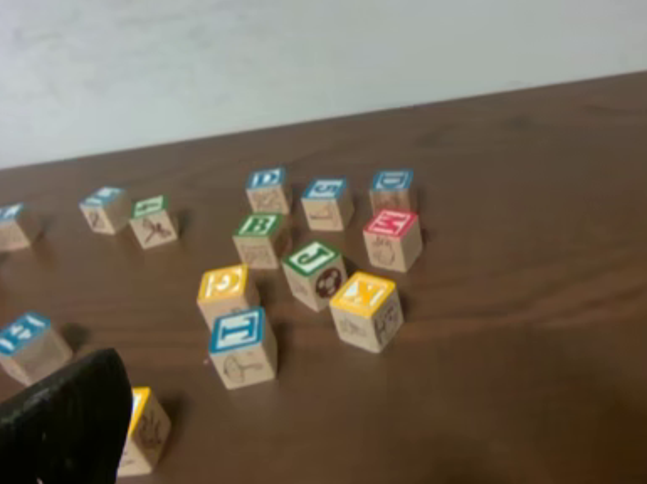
Lateral offset direction of the yellow block @ (368, 289) relative to the TCP: left or right? Left.
how much further does the gripper need to advance to be level with the green-faced cube @ (316, 273)
A rough figure will do. 221 millimeters.
Along the approach axis only, how far from the fingertips to the yellow block @ (368, 289)? A rough figure will do. 197 millimeters.
